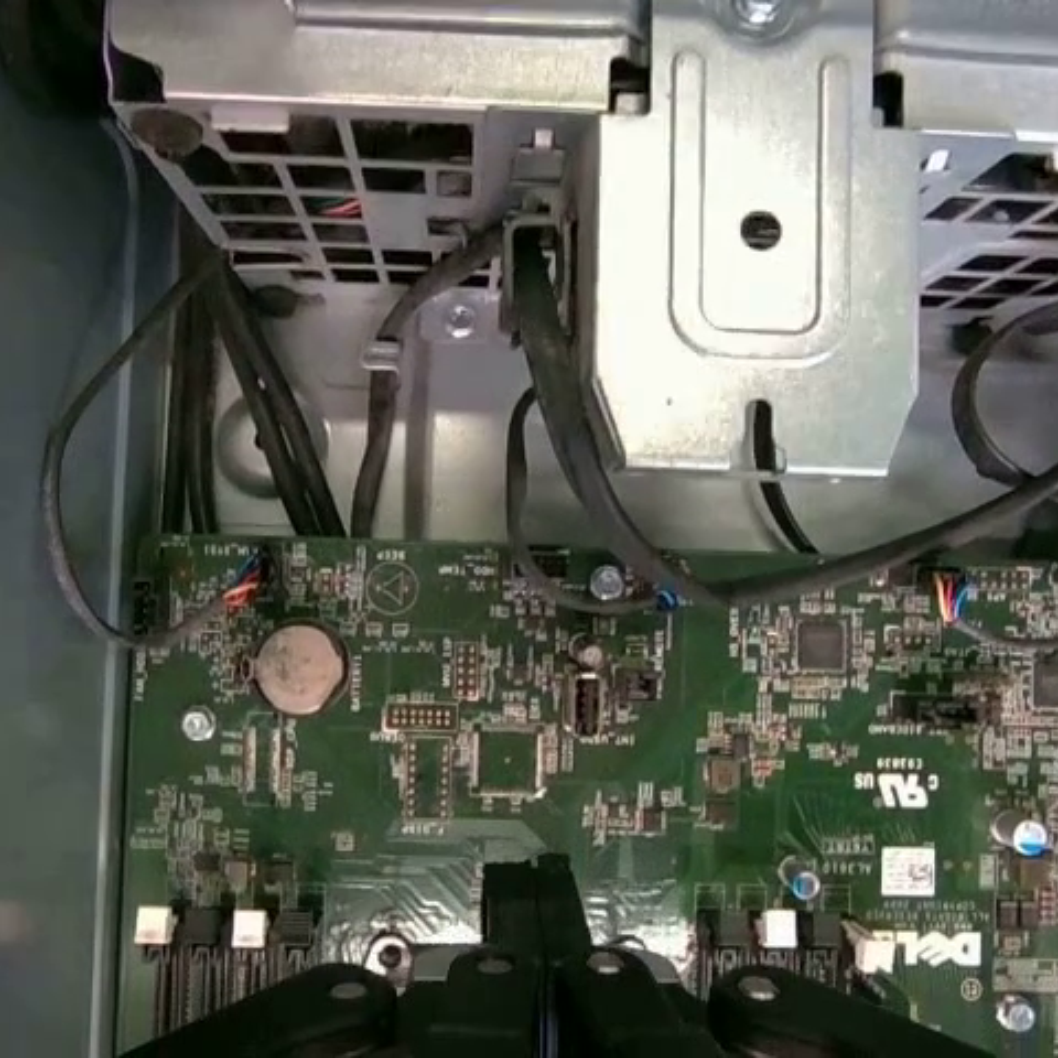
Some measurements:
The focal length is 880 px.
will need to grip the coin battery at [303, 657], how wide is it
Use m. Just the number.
0.022
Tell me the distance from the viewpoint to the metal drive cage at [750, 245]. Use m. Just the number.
0.128
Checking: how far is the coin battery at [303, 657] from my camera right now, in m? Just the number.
0.199
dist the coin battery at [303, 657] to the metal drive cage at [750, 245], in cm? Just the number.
12.8
